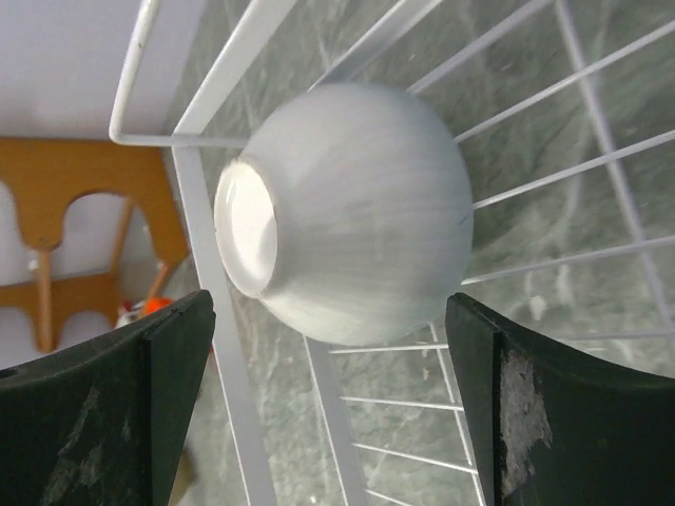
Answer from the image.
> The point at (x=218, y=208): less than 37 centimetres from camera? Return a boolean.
true
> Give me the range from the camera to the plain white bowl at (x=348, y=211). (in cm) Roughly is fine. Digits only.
14
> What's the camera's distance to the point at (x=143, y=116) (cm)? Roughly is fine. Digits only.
54
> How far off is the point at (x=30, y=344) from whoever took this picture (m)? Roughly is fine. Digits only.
0.82
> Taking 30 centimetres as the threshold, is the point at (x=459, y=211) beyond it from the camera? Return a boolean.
false
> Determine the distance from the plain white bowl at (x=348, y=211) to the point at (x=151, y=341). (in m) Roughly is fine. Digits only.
0.07
